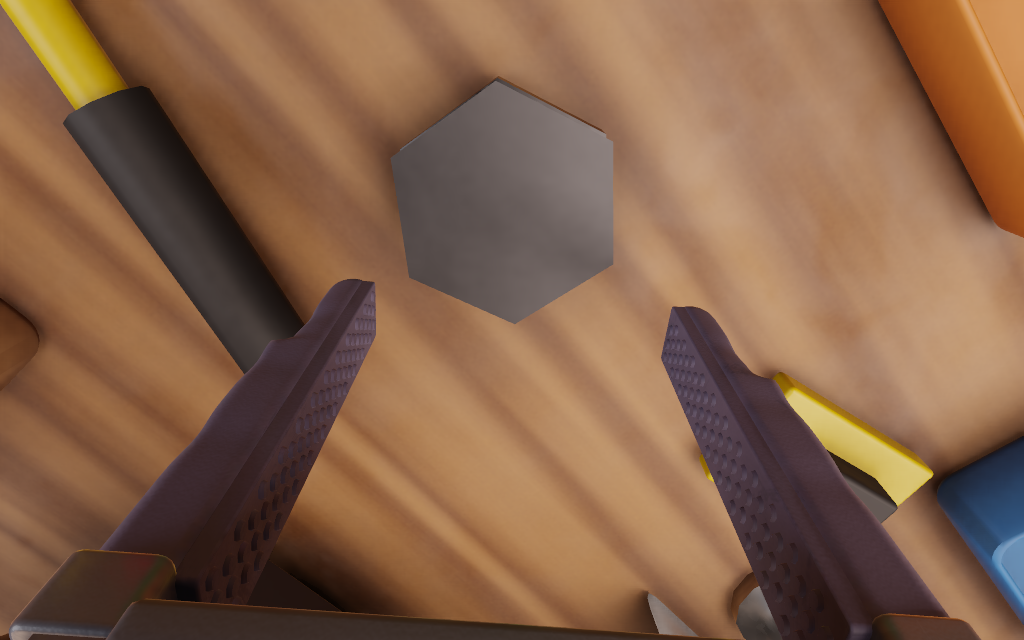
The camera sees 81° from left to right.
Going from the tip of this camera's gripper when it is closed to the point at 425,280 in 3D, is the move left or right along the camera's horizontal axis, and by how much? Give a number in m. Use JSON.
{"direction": "left", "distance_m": 0.030}

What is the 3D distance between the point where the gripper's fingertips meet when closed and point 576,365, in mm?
69

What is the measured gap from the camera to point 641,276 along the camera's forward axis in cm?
21.6

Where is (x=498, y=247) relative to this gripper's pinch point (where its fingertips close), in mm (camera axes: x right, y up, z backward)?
(-7, 22, -17)

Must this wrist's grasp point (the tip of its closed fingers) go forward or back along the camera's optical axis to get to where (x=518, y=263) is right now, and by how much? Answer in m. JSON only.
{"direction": "forward", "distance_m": 0.019}

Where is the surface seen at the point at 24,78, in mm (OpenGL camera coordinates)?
(-154, 76, -190)

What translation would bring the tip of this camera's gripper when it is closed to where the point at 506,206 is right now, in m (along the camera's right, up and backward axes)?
(-0.004, 0.034, -0.011)

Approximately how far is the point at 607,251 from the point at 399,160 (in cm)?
6.8

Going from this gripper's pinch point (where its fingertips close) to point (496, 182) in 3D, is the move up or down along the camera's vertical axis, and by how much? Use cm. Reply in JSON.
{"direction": "up", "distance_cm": 4.1}

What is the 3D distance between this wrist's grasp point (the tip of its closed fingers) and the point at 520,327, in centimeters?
5.7

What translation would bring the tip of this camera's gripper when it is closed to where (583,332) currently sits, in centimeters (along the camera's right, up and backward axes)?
(2.4, -0.5, -5.8)

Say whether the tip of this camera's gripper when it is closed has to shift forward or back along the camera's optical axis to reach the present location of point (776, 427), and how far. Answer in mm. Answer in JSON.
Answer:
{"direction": "back", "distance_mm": 55}

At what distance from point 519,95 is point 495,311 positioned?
0.07 metres

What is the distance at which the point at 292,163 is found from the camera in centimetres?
20.0

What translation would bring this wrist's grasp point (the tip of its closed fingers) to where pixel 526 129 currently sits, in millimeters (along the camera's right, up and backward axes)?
(1, 54, -2)

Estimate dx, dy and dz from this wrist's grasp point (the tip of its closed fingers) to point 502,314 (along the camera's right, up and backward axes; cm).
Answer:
(-0.6, 0.2, -2.6)

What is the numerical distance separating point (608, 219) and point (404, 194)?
6.1 cm

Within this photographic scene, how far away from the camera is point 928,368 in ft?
0.76

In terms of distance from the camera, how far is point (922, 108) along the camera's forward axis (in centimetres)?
19.1

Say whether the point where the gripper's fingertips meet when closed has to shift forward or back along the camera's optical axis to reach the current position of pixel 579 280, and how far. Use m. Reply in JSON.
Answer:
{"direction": "forward", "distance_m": 0.021}
